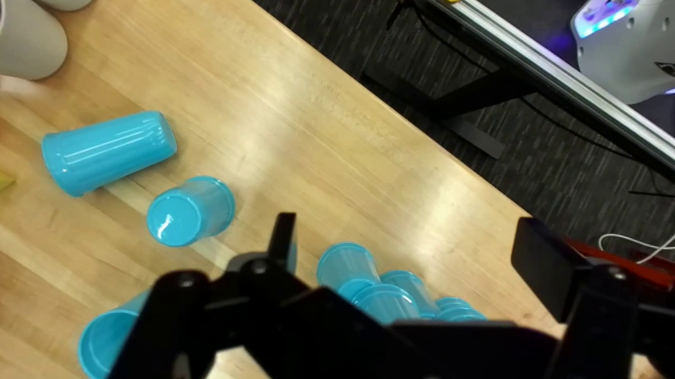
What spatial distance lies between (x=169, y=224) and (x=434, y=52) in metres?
1.395

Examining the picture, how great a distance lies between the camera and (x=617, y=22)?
0.503 metres

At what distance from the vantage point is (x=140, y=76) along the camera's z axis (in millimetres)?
484

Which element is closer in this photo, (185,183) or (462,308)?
(462,308)

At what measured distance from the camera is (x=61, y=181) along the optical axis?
41.0 cm

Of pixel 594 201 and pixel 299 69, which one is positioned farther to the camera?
pixel 594 201

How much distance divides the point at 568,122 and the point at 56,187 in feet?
5.603

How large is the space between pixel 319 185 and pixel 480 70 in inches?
50.60

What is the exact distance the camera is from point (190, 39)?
19.09 inches

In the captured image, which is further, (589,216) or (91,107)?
(589,216)

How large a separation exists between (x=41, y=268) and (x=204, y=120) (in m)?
0.266

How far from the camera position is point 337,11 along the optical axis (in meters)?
1.493

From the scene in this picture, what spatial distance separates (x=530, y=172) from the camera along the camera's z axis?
1.585 metres

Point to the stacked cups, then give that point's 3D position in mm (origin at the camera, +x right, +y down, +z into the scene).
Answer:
(348, 266), at (12, 83, 425)

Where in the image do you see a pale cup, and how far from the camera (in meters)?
[28,42], 0.394 meters

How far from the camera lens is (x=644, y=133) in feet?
1.862

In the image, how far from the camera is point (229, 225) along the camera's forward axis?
49.4 centimetres

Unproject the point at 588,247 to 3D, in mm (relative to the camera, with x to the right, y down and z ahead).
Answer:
(826, 192, 1315)

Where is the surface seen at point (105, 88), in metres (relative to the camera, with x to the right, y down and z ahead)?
(-0.282, -0.124, 0.482)
